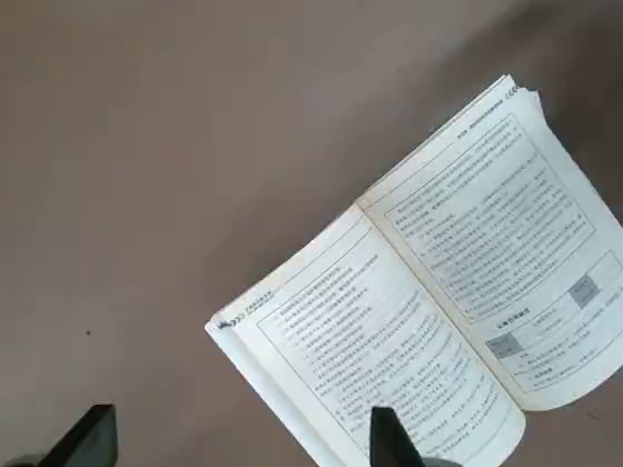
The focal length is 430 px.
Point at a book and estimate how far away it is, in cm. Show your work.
Position in the image: (456, 302)
Opposite edges: (298, 440), (595, 193)
Size in the image = √((595 − 298)² + (440 − 193)²) = 386 px
True size ≈ 33.2 cm
Depth = focal length × true size ÷ size in the image = 430 × 33.2 ÷ 386 = 37.0 cm
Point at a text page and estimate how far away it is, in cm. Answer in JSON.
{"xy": [491, 211], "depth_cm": 33.8}
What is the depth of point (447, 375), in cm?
34.1
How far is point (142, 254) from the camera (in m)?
0.35
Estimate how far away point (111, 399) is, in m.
0.36
